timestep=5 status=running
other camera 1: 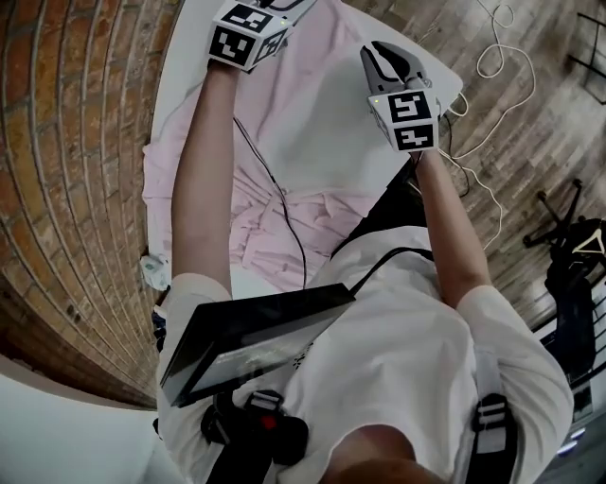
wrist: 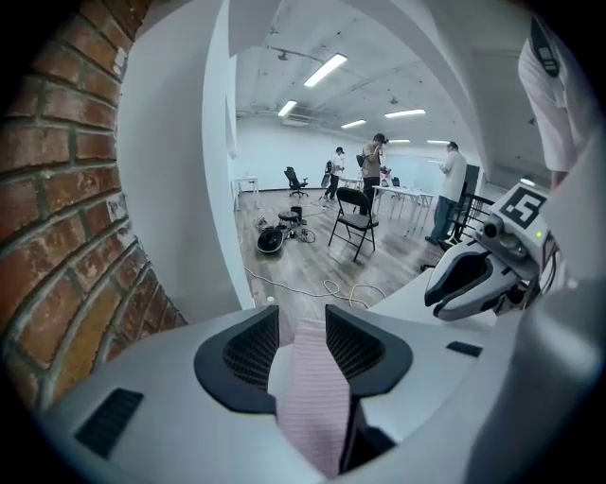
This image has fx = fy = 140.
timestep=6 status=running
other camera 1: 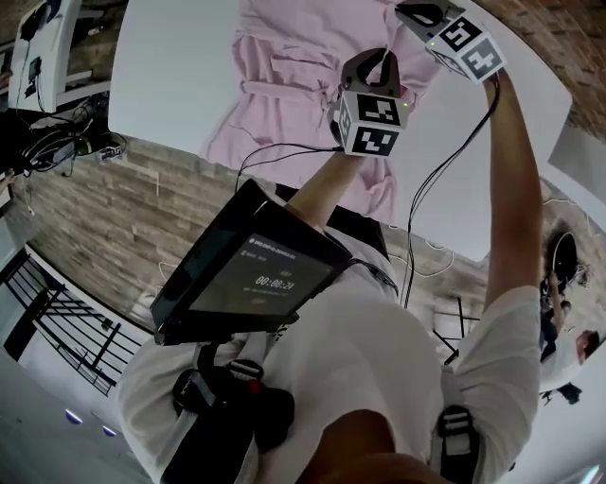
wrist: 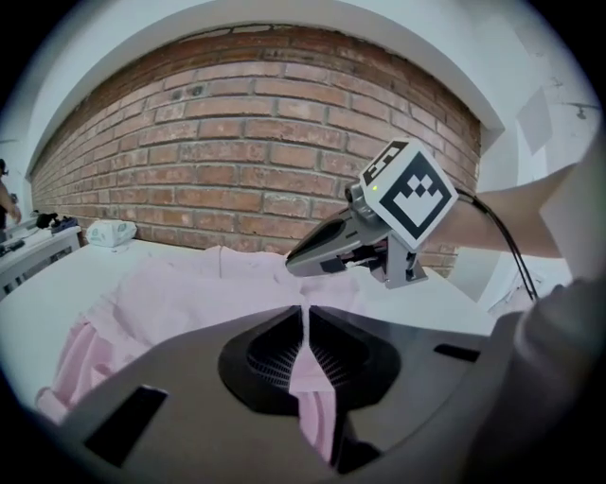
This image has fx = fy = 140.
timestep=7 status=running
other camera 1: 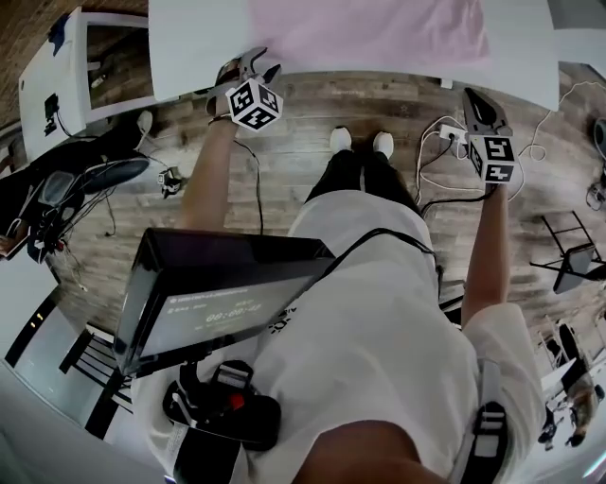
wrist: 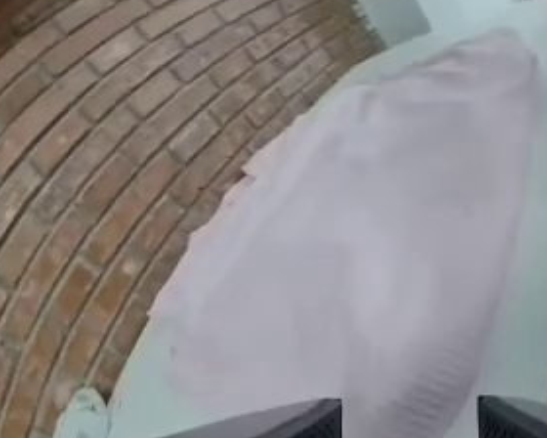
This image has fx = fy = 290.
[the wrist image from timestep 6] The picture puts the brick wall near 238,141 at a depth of 0.28 m.
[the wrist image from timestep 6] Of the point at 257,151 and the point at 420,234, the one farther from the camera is the point at 257,151.
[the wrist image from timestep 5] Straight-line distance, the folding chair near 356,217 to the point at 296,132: 4.71 m.
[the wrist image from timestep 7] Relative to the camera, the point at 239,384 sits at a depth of 0.22 m.
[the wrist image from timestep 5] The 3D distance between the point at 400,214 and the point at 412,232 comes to 1.02 m.
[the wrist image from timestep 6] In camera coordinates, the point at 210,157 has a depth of 0.28 m.
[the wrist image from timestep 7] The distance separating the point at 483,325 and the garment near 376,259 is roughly 0.09 m.
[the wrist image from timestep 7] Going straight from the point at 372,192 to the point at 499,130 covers 0.12 m.
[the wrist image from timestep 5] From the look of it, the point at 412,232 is 2.27 m from the camera.
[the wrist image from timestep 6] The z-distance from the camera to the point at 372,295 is 0.26 m.
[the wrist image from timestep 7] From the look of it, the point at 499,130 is 0.18 m from the camera.
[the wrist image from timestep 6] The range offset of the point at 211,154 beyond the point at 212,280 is 0.05 m.
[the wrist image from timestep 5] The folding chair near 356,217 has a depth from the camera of 1.68 m.
